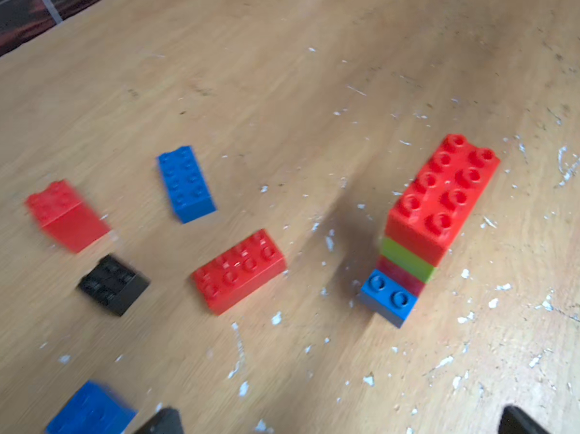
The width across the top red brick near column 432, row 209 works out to 1.2 inches.
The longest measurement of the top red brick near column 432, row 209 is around 2.5 inches.
